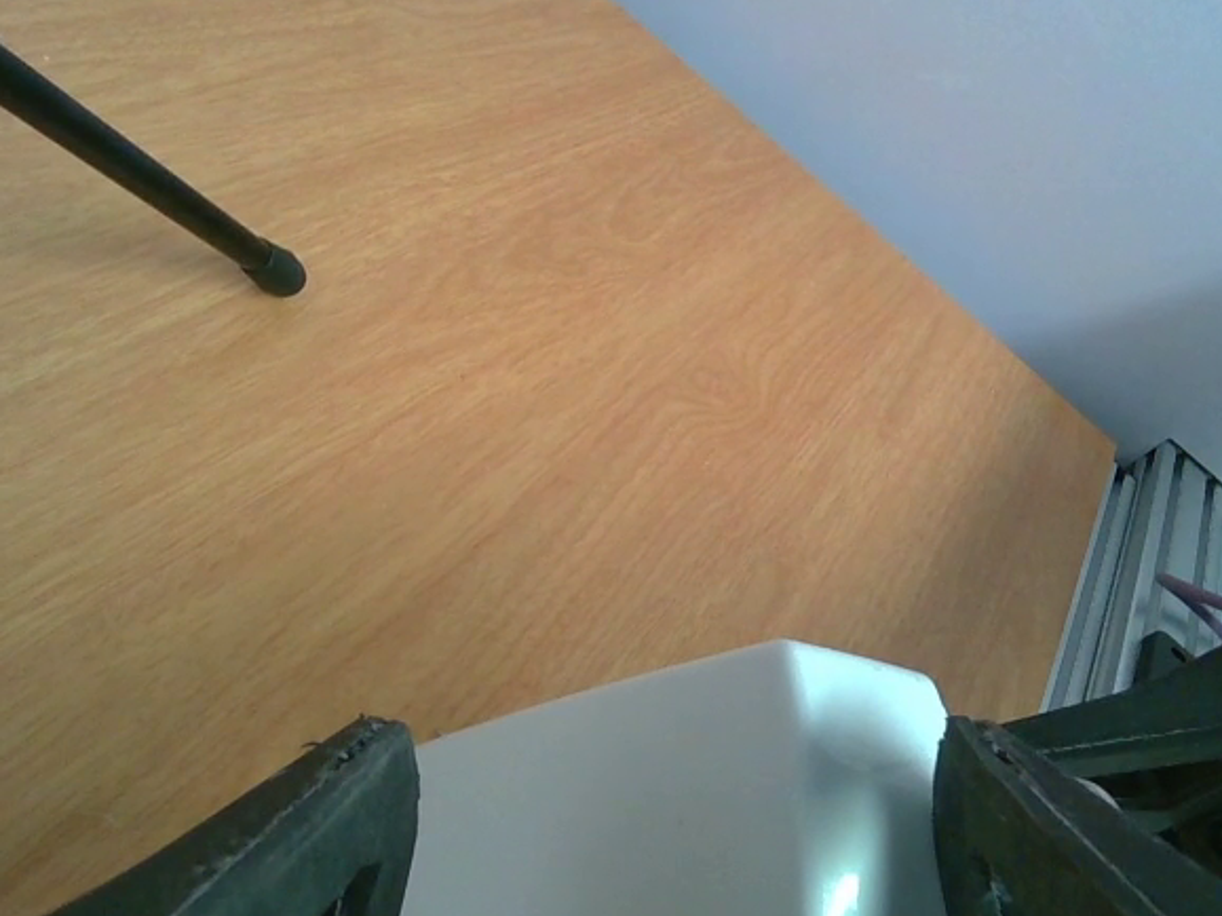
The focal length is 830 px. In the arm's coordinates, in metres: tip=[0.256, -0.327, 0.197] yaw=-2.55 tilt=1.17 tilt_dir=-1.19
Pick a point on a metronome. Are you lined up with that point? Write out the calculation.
Metronome: at (676, 872)
Going straight down, the gripper lands at: (639, 789)
Gap right in the picture ≈ 0.003 m
Gap up in the picture ≈ -0.009 m
Picture right, in the arm's axes = (cos(yaw), sin(yaw)) = (cos(-2.55), sin(-2.55)) = (-0.830, -0.558)
Picture up, in the arm's axes = (-sin(yaw), cos(yaw)) = (0.558, -0.830)
Move = gap right × picture right + gap up × picture up = 0.003 × (-0.830, -0.558) + (-0.009) × (0.558, -0.830) = (-0.008, 0.006) m
Goal = tip + move = (0.256, -0.327) + (-0.008, 0.006) = (0.248, -0.321) m
Length of the move = √((-0.008)² + 0.006²) = 0.010 m
Lined up (within 0.02 m)? 0.010 < 0.02, so yes
